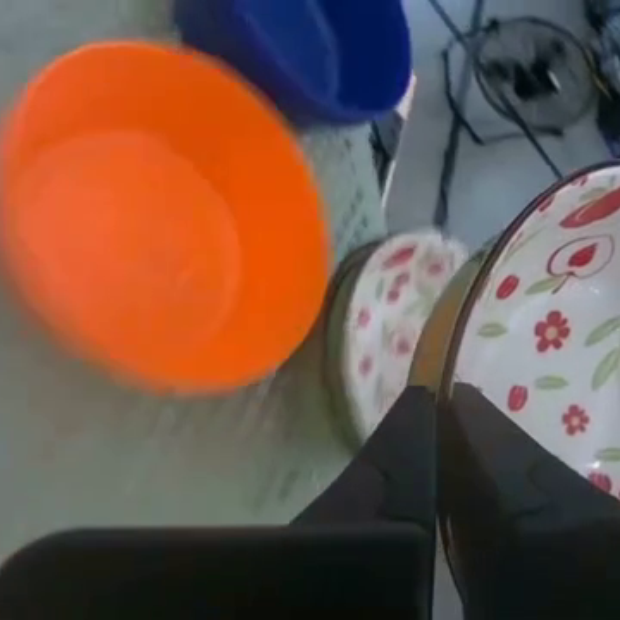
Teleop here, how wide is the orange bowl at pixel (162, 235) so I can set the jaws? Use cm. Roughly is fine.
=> About 11 cm.
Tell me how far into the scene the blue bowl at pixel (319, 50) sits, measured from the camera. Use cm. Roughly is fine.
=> About 30 cm.
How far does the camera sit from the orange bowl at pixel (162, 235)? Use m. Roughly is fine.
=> About 0.22 m.
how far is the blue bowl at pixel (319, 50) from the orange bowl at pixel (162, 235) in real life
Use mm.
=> About 147 mm.
